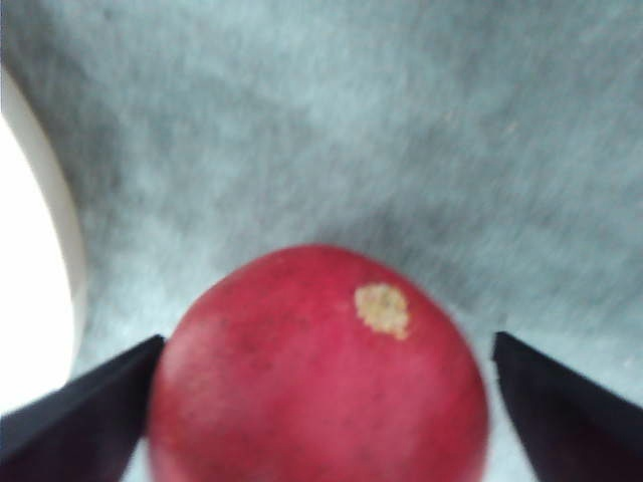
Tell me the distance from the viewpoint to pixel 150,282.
around 0.155 metres
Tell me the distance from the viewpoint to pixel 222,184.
around 0.133 metres
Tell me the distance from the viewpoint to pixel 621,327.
around 0.126 metres
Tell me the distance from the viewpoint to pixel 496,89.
around 0.107 metres
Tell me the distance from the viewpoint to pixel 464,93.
around 0.109 metres
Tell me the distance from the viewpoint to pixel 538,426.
around 0.097 metres
